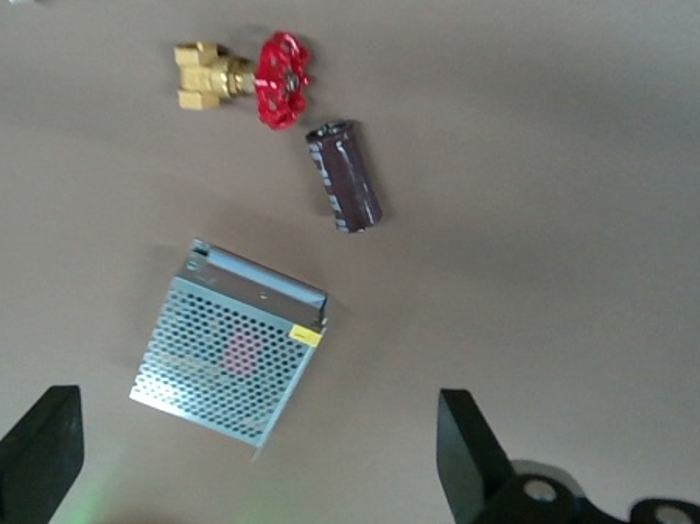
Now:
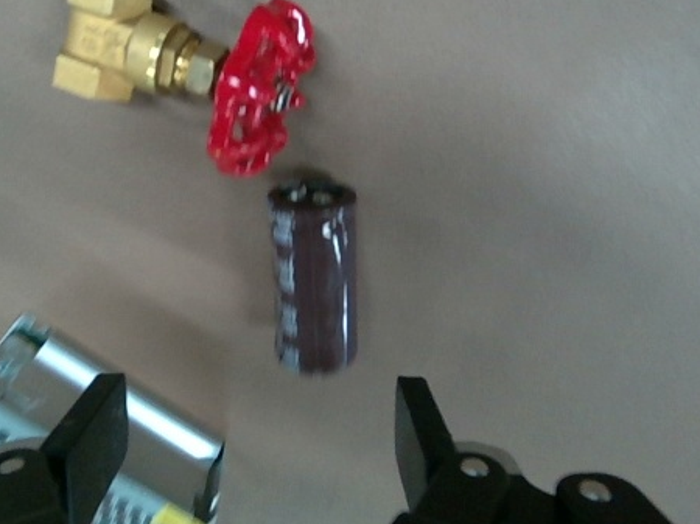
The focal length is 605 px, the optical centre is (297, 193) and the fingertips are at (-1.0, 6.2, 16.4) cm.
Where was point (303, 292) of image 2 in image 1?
[335, 184]
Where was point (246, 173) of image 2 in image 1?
[286, 127]
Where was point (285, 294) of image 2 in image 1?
[327, 188]
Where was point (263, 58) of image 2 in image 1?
[275, 65]
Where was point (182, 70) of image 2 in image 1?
[240, 82]
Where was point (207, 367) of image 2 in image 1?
[304, 249]
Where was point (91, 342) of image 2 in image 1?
[234, 249]
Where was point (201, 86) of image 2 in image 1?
[251, 87]
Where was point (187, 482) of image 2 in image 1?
[307, 314]
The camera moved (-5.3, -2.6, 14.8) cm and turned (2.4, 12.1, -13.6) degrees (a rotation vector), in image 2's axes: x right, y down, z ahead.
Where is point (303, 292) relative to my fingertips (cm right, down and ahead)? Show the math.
Same point in image 1: (335, 184)
Lens distortion: small
With the camera's turn undone = (335, 184) rotated by (-2.4, -12.1, 13.6) degrees = (206, 203)
Parallax in x = 206 − 303 = -97 px
Pixels from centre = 206 − 297 = -91 px
Depth = (focal length × move right − pixels from centre × move ahead) / parallax = (605 × (-5.3) − (-91) × 14.8) / (-97) = (-3206.5 − (-1346.8)) / (-97) = -1859.7 / (-97) = 19.2 cm
Right of the camera = (x − centre x) × depth / focal length = (303 − 297) × 19.2 / 605 = 0.2 cm
Down from the camera = (y − centre y) × depth / focal length = (292 − 193) × 19.2 / 605 = 3.1 cm
Offset = (right, down, depth) − fingertips = (0.2, 3.1, 19.2) − (-1.0, 6.2, 16.4) = (1.2, -3.1, 2.8) cm
Between the fingers? no
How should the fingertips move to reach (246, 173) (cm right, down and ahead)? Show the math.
Same point in image 1: (286, 127)
Lens distortion: small
With the camera's turn undone = (286, 127) rotated by (-2.4, -12.1, 13.6) degrees = (171, 135)
Parallax in x = 171 − 246 = -75 px
Pixels from centre = 171 − 297 = -126 px
Depth = (focal length × move right − pixels from centre × move ahead) / parallax = (605 × (-5.3) − (-126) × 14.8) / (-75) = (-3206.5 − (-1864.8)) / (-75) = -1341.7 / (-75) = 17.9 cm
Right of the camera = (x − centre x) × depth / focal length = (246 − 297) × 17.9 / 605 = -1.5 cm
Down from the camera = (y − centre y) × depth / focal length = (173 − 193) × 17.9 / 605 = -0.6 cm
Offset = (right, down, depth) − fingertips = (-1.5, -0.6, 17.9) − (-1.0, 6.2, 16.4) = (-0.5, -6.8, 1.5) cm
Between the fingers? no
